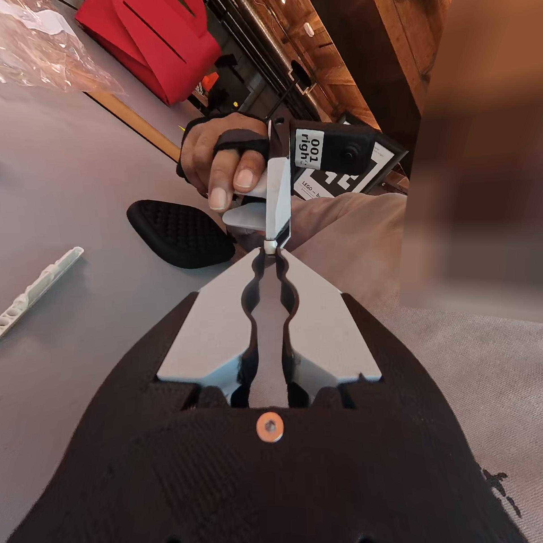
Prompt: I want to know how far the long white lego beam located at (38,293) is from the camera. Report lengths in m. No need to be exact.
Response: 0.16 m

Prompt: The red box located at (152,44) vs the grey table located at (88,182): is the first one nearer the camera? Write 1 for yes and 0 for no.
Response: 0

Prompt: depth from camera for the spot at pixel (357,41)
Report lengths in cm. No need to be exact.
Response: 325 cm

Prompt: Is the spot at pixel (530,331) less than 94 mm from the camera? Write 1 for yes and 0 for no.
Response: 0

